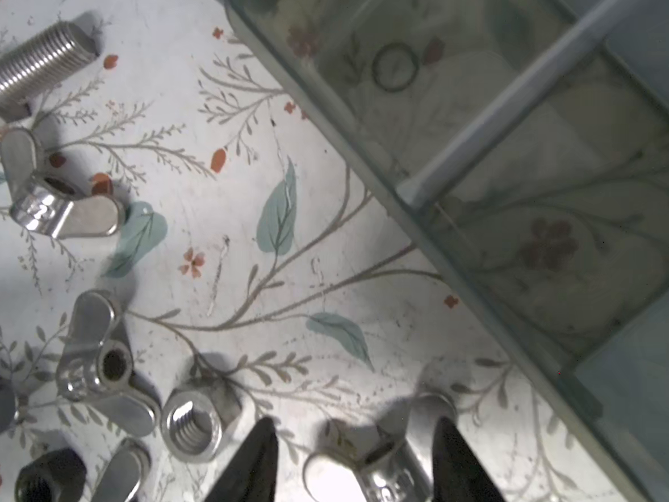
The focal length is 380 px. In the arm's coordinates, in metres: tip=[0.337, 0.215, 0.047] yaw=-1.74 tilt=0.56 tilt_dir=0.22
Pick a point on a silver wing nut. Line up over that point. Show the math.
Silver wing nut: pixel (369, 481)
Where the gripper would land: (376, 382)
Offset right in the image: about -0.002 m
Offset up in the image: about -0.027 m
Image right, in the arm's axes = (cos(yaw), sin(yaw)) = (cos(-1.74), sin(-1.74)) = (-0.168, -0.986)
Image up, in the arm's axes = (-sin(yaw), cos(yaw)) = (0.986, -0.168)
Move = offset right * image right + offset up * image up = -0.002 * (-0.168, -0.986) + (-0.027) * (0.986, -0.168) = (-0.026, 0.007) m
New position = tip + move = (0.337, 0.215) + (-0.026, 0.007) = (0.311, 0.222) m
Distance to move = sqrt((-0.026)^2 + 0.007^2) = 0.027 m
Lined up already (within 0.02 m)? 0.027 >= 0.02, so no
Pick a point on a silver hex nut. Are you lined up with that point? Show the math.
Silver hex nut: pixel (199, 427)
Where the gripper would land: (376, 382)
Offset right in the image: about -0.061 m
Offset up in the image: about -0.016 m
Image right, in the arm's axes = (cos(yaw), sin(yaw)) = (cos(-1.74), sin(-1.74)) = (-0.168, -0.986)
Image up, in the arm's axes = (-sin(yaw), cos(yaw)) = (0.986, -0.168)
Move = offset right * image right + offset up * image up = -0.061 * (-0.168, -0.986) + (-0.016) * (0.986, -0.168) = (-0.006, 0.063) m
New position = tip + move = (0.337, 0.215) + (-0.006, 0.063) = (0.331, 0.278) m
Distance to move = sqrt((-0.006)^2 + 0.063^2) = 0.063 m
Lined up (within 0.02 m)? 0.063 >= 0.02, so no
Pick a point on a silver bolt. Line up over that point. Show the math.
Silver bolt: pixel (17, 65)
Where the gripper would land: (376, 382)
Offset right in the image: about -0.130 m
Offset up in the image: about 0.108 m
Image right, in the arm's axes = (cos(yaw), sin(yaw)) = (cos(-1.74), sin(-1.74)) = (-0.168, -0.986)
Image up, in the arm's axes = (-sin(yaw), cos(yaw)) = (0.986, -0.168)
Move = offset right * image right + offset up * image up = -0.130 * (-0.168, -0.986) + 0.108 * (0.986, -0.168) = (0.128, 0.110) m
New position = tip + move = (0.337, 0.215) + (0.128, 0.110) = (0.465, 0.325) m
Distance to move = sqrt(0.128^2 + 0.110^2) = 0.169 m
Lined up already (within 0.02 m)? 0.169 >= 0.02, so no
